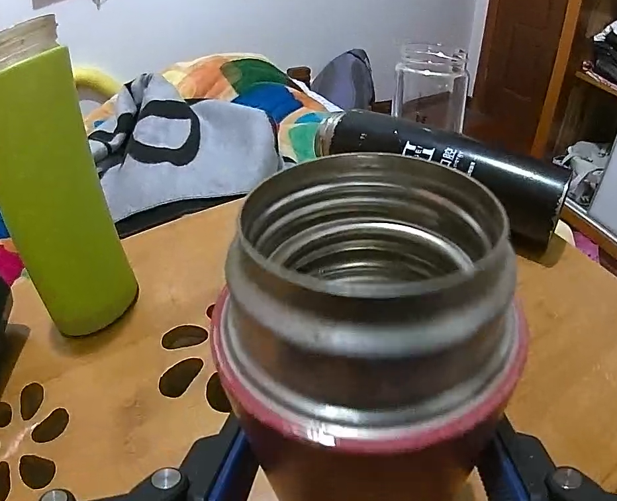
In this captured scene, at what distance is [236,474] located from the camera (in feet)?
0.252

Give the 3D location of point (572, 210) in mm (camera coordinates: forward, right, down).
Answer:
(1337, 1012, -184)

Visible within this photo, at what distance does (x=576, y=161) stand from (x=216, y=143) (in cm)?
146.7

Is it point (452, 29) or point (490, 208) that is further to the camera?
point (452, 29)

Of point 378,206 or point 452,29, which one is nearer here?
point 378,206

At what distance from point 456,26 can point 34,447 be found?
261.2 cm

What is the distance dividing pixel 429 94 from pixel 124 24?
1554 mm

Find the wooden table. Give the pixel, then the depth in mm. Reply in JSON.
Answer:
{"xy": [586, 345], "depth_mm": 195}

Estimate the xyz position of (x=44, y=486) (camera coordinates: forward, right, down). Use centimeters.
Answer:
(14.5, -13.7, 10.8)

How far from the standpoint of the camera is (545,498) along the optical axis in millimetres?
59

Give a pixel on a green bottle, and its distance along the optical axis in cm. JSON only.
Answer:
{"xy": [50, 186], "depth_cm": 17.8}

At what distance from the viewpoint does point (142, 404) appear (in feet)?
0.606

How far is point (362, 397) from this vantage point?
0.053m

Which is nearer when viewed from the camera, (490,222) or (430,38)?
(490,222)

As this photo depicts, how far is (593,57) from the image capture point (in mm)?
1164

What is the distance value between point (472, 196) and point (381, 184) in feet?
0.069

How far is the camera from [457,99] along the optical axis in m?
0.331

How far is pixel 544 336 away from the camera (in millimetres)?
204

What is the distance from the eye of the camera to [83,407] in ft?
0.603

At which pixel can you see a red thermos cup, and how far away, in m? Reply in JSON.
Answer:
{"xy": [368, 431], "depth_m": 0.053}
